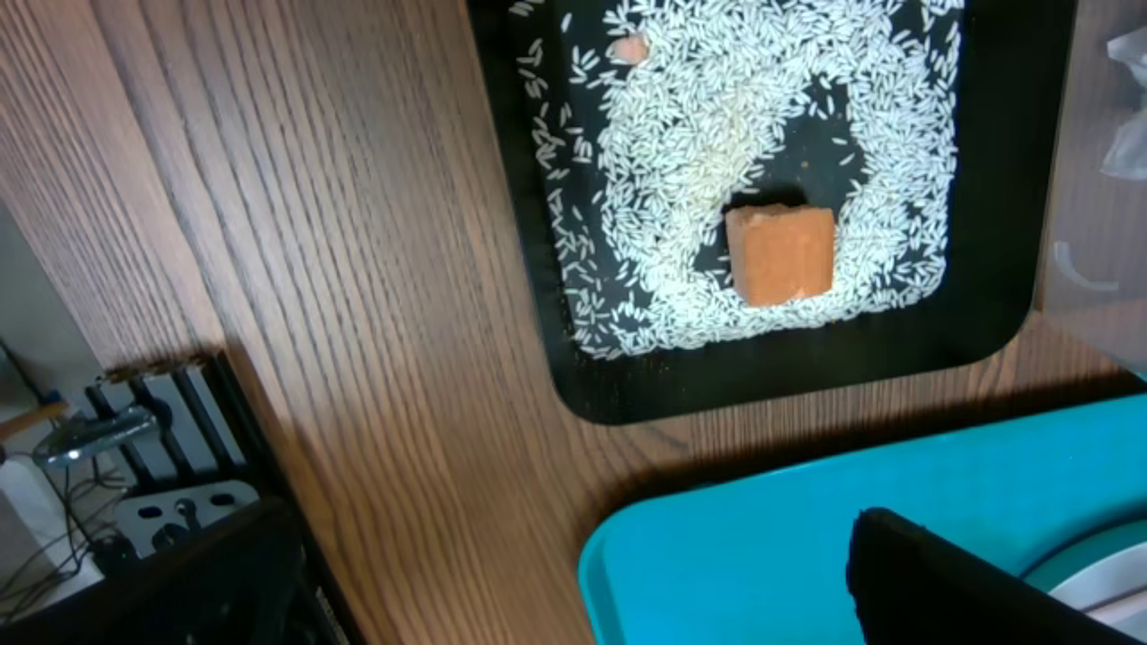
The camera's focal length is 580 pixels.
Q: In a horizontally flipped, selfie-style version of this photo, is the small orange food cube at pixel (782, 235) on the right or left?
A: left
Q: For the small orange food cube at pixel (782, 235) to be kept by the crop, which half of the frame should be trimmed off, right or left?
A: left
